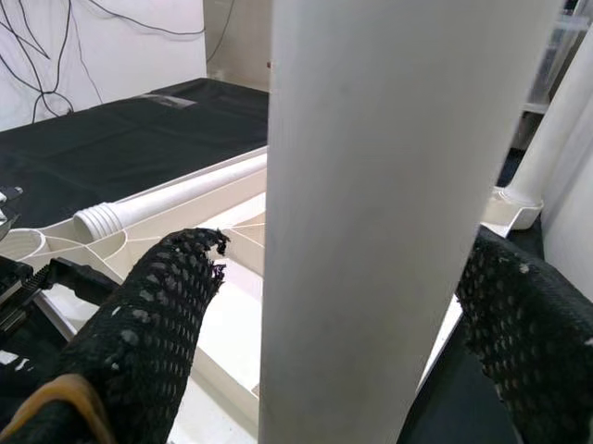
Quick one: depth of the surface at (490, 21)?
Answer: It's roughly 37 millimeters from the lens.
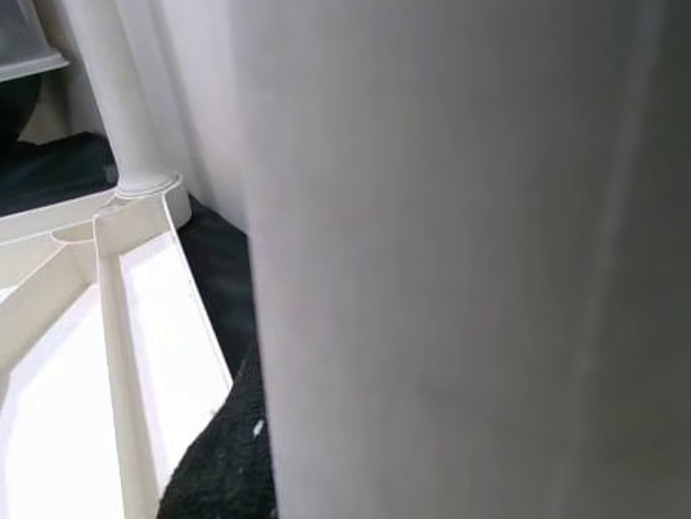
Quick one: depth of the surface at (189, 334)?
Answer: It's roughly 307 millimeters from the lens.
